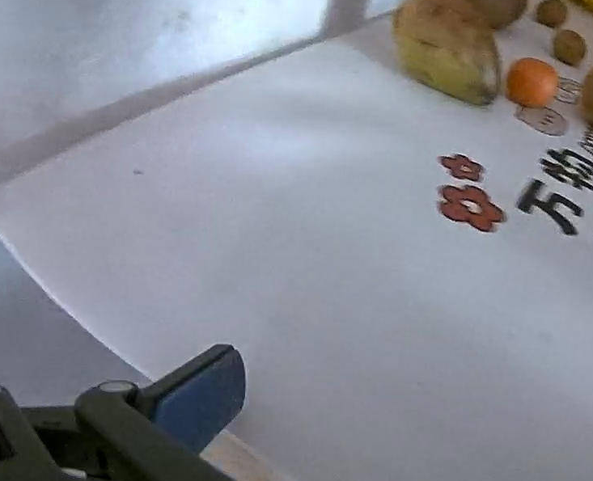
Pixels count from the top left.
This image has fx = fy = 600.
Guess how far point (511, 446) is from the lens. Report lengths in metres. Around 0.17 metres.
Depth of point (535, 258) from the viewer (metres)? Around 0.24 metres.
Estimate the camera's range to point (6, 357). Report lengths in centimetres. Around 25 centimetres.
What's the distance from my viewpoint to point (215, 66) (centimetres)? Around 29 centimetres.
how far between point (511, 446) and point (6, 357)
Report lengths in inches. Around 8 inches.
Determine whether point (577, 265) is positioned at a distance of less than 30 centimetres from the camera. Yes.
